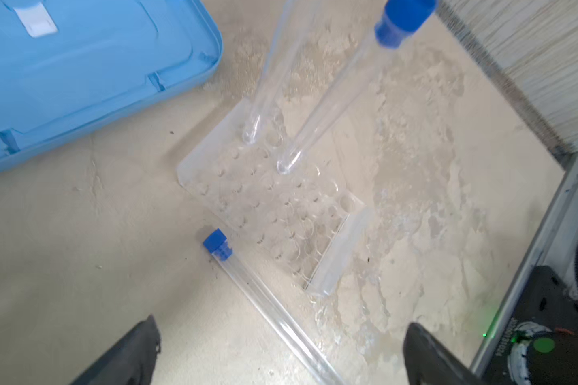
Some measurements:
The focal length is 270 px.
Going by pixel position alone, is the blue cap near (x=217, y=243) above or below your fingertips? Above
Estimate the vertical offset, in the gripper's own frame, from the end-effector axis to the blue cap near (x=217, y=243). 40 mm down
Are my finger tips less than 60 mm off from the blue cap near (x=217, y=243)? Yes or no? No
